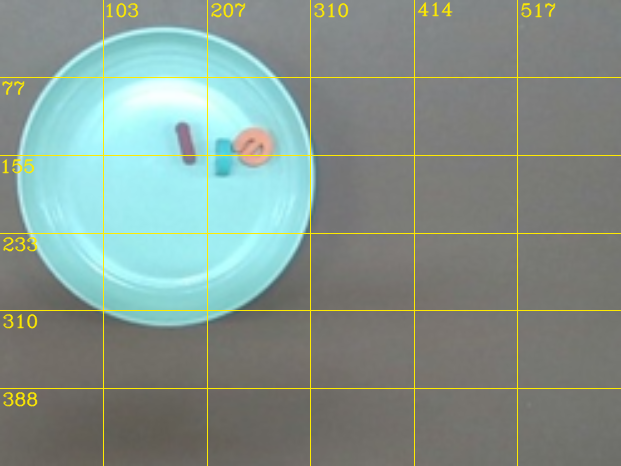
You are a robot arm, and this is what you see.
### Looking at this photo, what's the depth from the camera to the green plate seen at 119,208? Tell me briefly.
56 cm or so.

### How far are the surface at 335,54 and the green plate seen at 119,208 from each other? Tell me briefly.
About 18 cm apart.

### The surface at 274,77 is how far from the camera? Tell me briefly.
It's roughly 54 cm from the lens.

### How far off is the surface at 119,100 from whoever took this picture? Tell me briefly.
The camera is 55 cm from the surface at 119,100.

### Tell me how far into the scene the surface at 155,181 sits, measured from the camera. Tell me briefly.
Approximately 56 cm.

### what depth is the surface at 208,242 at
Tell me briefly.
It's roughly 57 cm from the lens.

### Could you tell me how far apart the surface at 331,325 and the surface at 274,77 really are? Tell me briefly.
About 18 cm apart.

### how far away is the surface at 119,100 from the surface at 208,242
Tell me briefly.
The distance is about 11 cm.

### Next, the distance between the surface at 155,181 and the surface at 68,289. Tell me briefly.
Looks like 10 cm.

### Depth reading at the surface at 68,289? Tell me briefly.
That's 57 cm.

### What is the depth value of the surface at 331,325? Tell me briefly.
That's 60 cm.

